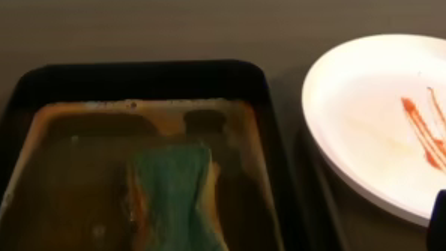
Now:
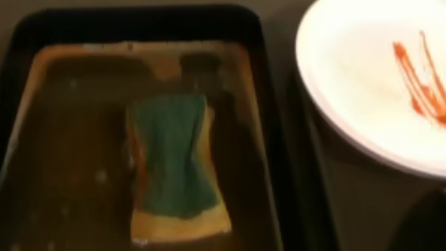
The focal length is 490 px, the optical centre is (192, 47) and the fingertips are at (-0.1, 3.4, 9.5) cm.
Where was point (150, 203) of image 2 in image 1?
out of view
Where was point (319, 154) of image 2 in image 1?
[332, 209]
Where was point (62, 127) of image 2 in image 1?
[60, 182]
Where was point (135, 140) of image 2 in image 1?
[137, 191]
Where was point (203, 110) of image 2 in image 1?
[208, 162]
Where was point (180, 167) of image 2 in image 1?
[184, 218]
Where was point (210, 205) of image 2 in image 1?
out of view
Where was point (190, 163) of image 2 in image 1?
[194, 214]
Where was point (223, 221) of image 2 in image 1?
out of view
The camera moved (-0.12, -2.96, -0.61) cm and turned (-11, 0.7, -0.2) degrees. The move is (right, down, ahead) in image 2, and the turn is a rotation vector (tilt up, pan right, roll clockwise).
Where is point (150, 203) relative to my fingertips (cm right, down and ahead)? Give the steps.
Same point in image 1: out of view, so can't triangulate
Estimated depth ≈ 27.9 cm
Right of the camera = (x - centre x) * depth / focal length = (150 - 192) * 27.9 / 490 = -2.4 cm
Down from the camera = (y - centre y) * depth / focal length = (203 - 47) * 27.9 / 490 = 8.9 cm
From the fingertips = (right, down, depth) - fingertips = (-2.4, 8.9, 27.9) - (-0.1, 3.4, 9.5) = (-2.3, 5.5, 18.4) cm
Between the fingers? no
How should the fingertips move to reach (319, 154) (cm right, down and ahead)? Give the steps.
Same point in image 1: (332, 209)
Lens distortion: small
Corrected for the turn = (332, 209) rotated by (11, -0.7, 0.2) degrees = (319, 110)
Disparity in y = 110 - 154 = -44 px
Pixels from centre = 110 - 47 = 63 px
Depth = (focal length * move down - pixels from centre * move ahead) / disparity = (490 * (-2.96) - 63 * (-0.61)) / (-44) = (-1450.4 - (-38.43)) / (-44) = -1411.97 / (-44) = 32.1 cm
Right of the camera = (x - centre x) * depth / focal length = (319 - 192) * 32.1 / 490 = 8.3 cm
Down from the camera = (y - centre y) * depth / focal length = (154 - 47) * 32.1 / 490 = 7.0 cm
From the fingertips = (right, down, depth) - fingertips = (8.3, 7.0, 32.1) - (-0.1, 3.4, 9.5) = (8.4, 3.6, 22.6) cm
Between the fingers? no
